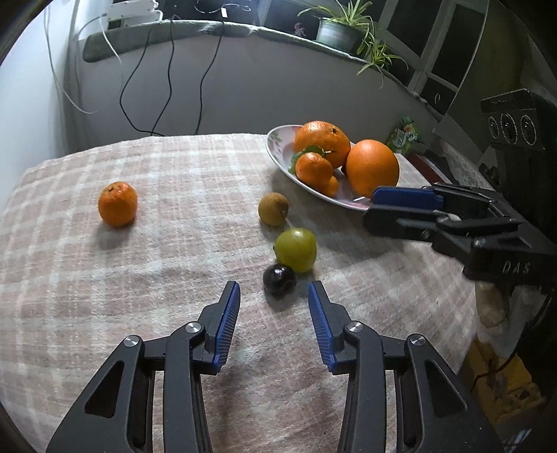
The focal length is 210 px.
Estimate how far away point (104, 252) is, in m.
0.135
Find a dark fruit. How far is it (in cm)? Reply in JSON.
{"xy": [279, 277], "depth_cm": 14.6}
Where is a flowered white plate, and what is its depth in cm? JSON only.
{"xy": [279, 140], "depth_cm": 26.0}
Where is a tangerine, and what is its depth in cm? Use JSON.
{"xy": [118, 197], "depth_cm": 14.0}
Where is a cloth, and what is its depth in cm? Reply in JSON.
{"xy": [202, 184], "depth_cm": 21.2}
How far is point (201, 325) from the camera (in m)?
0.078
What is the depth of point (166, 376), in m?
0.049
